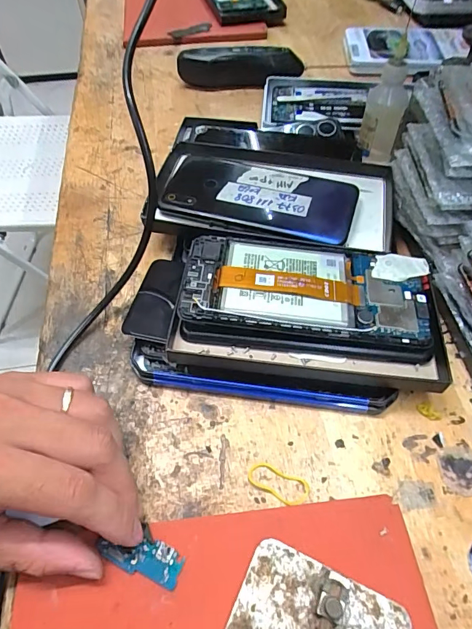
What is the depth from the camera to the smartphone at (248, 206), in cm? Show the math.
Edge pixels: (169, 180), (353, 218)
Real size across the line of sight: about 15.3 cm
Size in the image = sqrt((353 - 169)^2 + (218 - 180)^2) = 188 px
Focal length: about 410 px
Distance from the camera = focal length * real size / size in the image = 410 * 15.3 / 188 = 33.4 cm
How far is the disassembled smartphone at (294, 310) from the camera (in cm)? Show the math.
Edge pixels: (179, 286), (431, 315)
Real size across the line of sight: about 16.6 cm
Size in the image = sqrt((431 - 179)^2 + (315 - 286)^2) = 254 px
Distance from the camera = focal length * real size / size in the image = 410 * 16.6 / 254 = 26.8 cm
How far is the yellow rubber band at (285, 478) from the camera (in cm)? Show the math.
Edge pixels: (248, 472), (308, 497)
Real size across the line of sight: about 3.8 cm
Size in the image = sqrt((308 - 248)^2 + (497 - 472)^2) = 65 px
Distance from the camera = focal length * real size / size in the image = 410 * 3.8 / 65 = 24.0 cm
